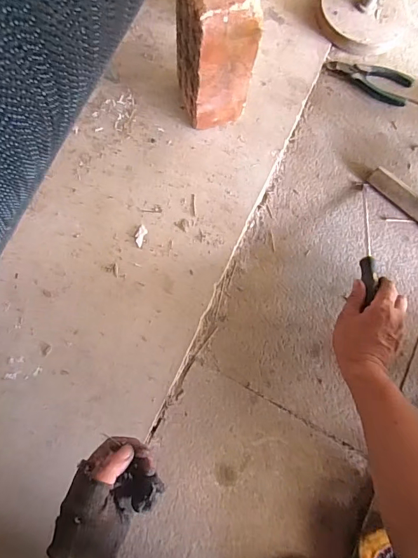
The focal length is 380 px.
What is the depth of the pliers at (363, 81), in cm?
69.9
